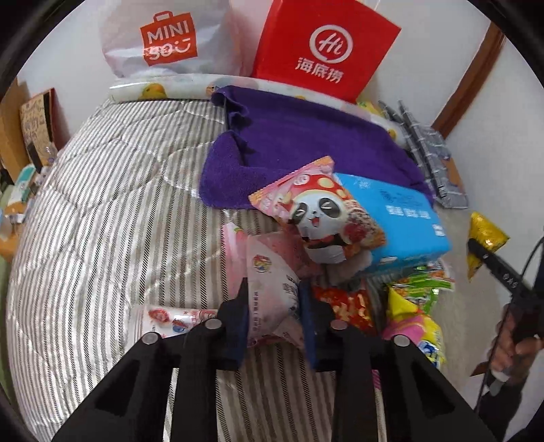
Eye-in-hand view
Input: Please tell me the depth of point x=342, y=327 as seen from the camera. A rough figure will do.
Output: ~7 cm
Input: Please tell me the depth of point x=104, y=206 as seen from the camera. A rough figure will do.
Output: ~15 cm
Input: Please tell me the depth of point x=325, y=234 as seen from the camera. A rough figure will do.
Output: ~13 cm
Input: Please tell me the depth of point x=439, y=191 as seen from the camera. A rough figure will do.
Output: ~35 cm
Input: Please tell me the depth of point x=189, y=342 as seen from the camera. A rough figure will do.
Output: ~6 cm
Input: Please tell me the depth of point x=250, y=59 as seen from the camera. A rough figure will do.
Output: ~35 cm
